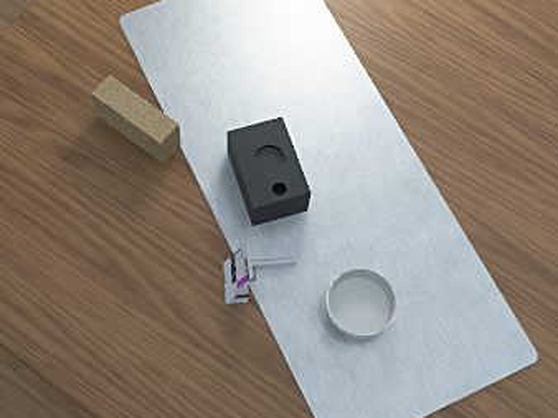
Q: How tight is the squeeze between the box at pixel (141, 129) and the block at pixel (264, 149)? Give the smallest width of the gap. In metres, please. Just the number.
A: 0.054
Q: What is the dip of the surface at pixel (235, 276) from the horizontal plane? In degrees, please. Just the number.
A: 66
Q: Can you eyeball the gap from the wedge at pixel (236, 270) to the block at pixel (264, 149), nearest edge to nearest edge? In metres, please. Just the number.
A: 0.042
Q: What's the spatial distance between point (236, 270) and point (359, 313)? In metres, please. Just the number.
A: 0.139
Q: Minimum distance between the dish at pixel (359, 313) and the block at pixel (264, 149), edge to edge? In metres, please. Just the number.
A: 0.087
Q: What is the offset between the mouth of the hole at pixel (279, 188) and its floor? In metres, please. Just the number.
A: 0.020
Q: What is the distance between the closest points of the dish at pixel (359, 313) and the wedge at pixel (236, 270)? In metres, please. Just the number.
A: 0.083
